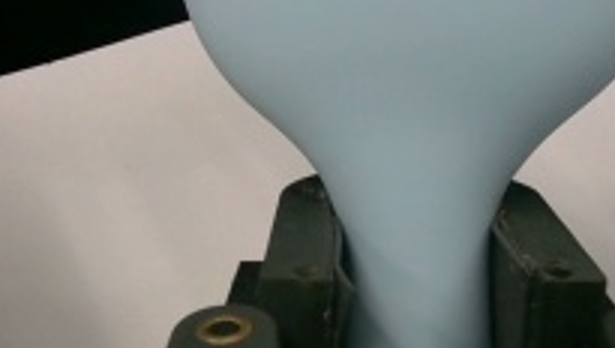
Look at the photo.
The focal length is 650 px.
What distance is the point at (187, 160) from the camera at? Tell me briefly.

The z-distance from the camera to the point at (187, 160) is 0.37 m.

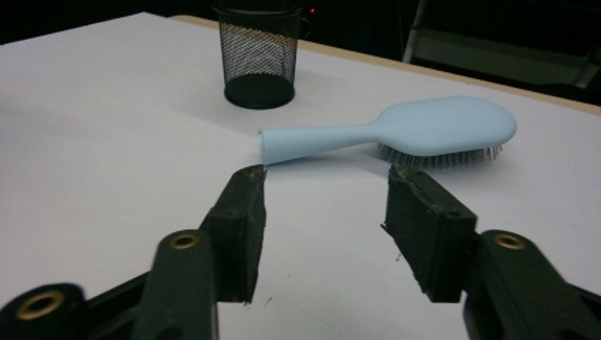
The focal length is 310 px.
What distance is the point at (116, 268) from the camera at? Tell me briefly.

The z-distance from the camera to the point at (116, 268) is 0.18 m.

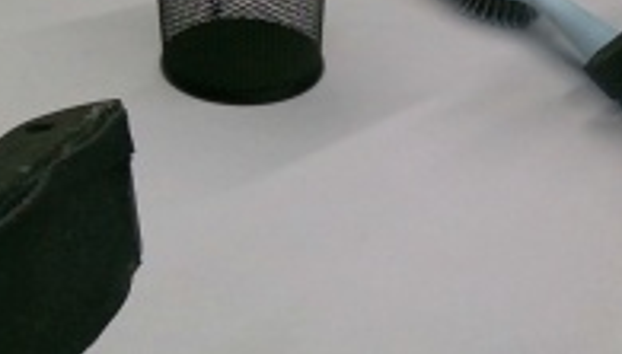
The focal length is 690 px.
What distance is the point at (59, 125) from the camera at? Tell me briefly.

The z-distance from the camera to the point at (59, 125) is 0.09 m.

